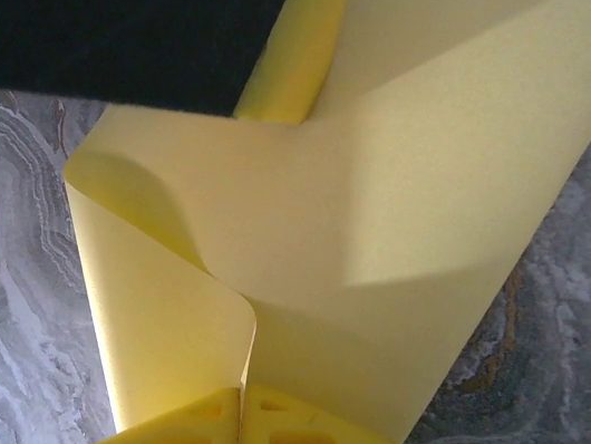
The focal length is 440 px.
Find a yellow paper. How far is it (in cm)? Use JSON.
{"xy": [369, 227], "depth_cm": 8.5}
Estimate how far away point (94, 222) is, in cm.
11.1
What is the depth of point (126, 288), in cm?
10.6
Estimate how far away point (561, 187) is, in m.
0.07
